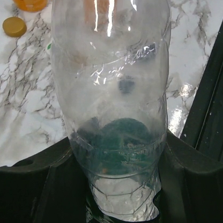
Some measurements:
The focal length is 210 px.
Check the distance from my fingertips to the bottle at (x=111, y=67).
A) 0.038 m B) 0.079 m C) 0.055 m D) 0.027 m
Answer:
B
